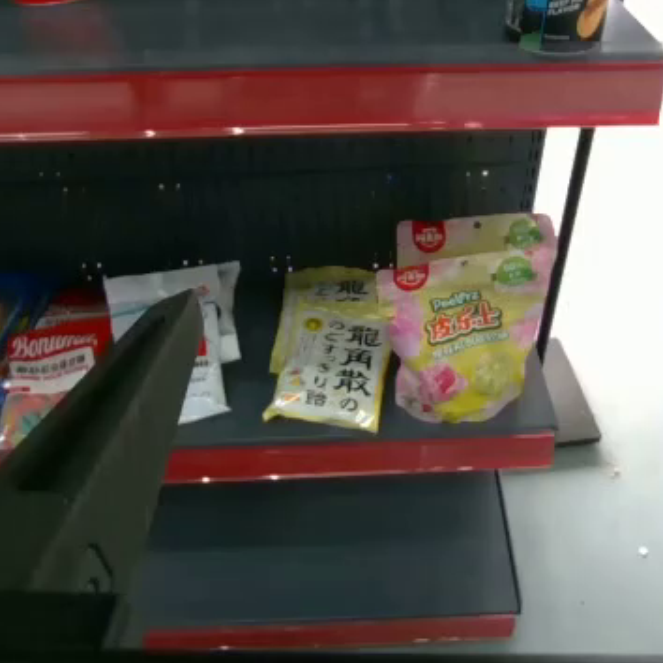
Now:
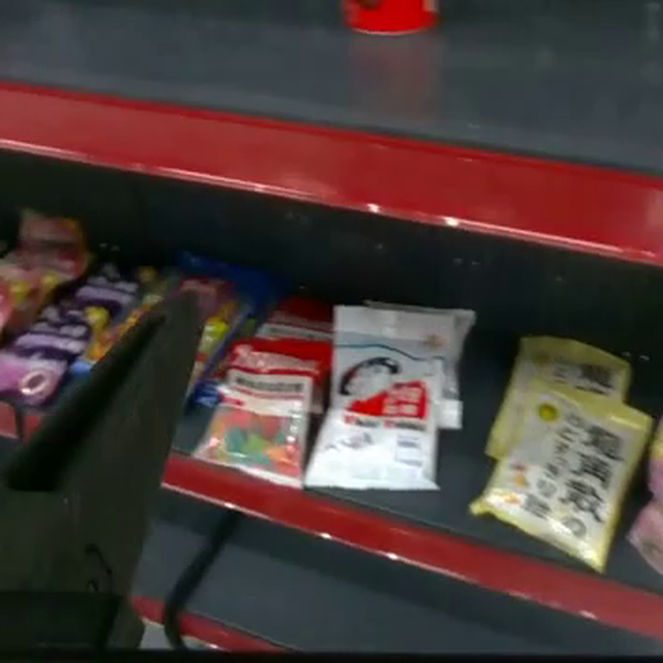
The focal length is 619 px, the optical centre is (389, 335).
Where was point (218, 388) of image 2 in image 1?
[2, 385]
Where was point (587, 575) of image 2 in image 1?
[365, 442]
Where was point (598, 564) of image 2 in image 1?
[374, 428]
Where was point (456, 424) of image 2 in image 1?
[236, 355]
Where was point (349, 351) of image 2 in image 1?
[124, 317]
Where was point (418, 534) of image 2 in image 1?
[222, 453]
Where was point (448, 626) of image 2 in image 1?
[297, 553]
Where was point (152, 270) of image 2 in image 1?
out of view
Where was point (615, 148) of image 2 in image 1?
[225, 53]
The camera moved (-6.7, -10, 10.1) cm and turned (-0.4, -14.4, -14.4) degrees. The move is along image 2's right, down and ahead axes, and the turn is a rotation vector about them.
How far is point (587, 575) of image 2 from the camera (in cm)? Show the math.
Same point in image 1: (365, 442)
Lens distortion: small
With the camera's turn undone = (365, 442) rotated by (0.4, 14.4, 14.4) degrees = (495, 450)
Parallax in y = 450 − 575 = -125 px
Pixels from centre = 450 − 335 = 115 px
Depth = (focal length × move down − pixels from centre × move ahead) / parallax = (619 × (-10) − 115 × 10.1) / (-125) = (-6190 − 1161.5) / (-125) = -7351.5 / (-125) = 58.8 cm
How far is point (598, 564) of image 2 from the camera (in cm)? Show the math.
Same point in image 1: (374, 428)
Lens distortion: small
With the camera's turn undone = (374, 428) rotated by (0.4, 14.4, 14.4) degrees = (507, 439)
Parallax in y = 439 − 564 = -125 px
Pixels from centre = 439 − 335 = 104 px
Depth = (focal length × move down − pixels from centre × move ahead) / parallax = (619 × (-10) − 104 × 10.1) / (-125) = (-6190 − 1050.4) / (-125) = -7240.4 / (-125) = 57.9 cm
